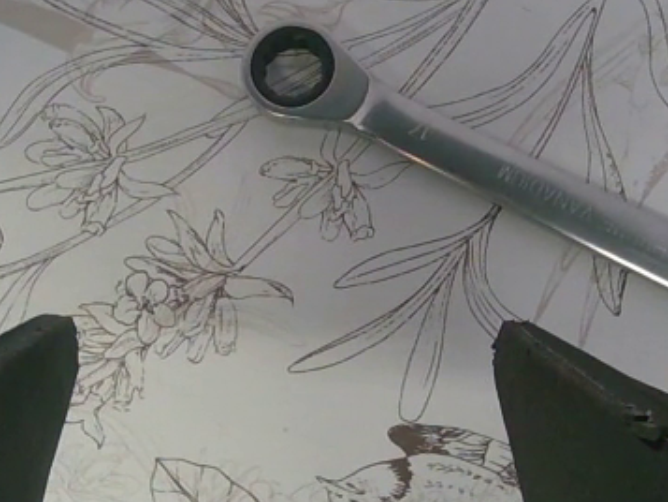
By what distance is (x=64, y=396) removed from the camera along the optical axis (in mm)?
141

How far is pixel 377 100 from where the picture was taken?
0.742 ft

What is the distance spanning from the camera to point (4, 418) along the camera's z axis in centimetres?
11.0

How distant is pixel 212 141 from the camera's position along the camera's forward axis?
0.235 m

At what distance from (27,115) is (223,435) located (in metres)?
0.123

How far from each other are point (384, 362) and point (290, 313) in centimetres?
3.2

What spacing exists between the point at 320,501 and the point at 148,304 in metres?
0.080

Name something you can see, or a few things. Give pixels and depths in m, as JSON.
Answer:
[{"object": "silver ratchet wrench", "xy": [534, 188], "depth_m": 0.225}]

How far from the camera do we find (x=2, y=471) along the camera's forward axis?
110mm

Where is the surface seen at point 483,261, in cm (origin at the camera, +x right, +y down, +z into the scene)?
(4.5, 0.3, 22.7)

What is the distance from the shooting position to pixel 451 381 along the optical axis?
0.732 ft

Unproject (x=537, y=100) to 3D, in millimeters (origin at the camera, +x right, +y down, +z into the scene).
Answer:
(63, -47, 232)

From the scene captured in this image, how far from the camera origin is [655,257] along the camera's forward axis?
221 mm

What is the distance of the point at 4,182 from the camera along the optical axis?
0.236 metres

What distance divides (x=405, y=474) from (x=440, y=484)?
1.1 centimetres
